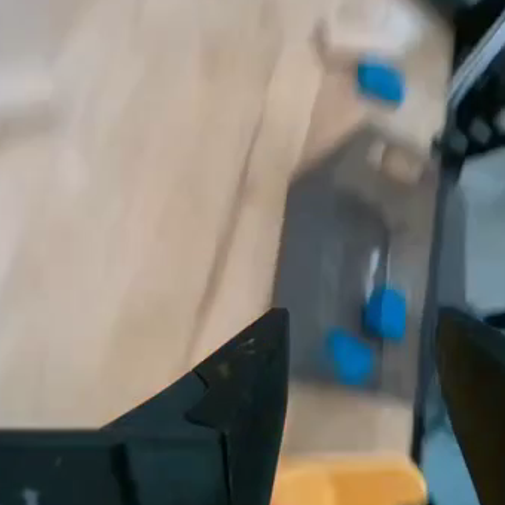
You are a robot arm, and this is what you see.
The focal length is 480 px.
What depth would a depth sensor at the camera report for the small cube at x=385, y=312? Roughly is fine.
403 millimetres
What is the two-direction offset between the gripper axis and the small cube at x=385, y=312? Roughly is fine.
right: 48 millimetres; down: 129 millimetres
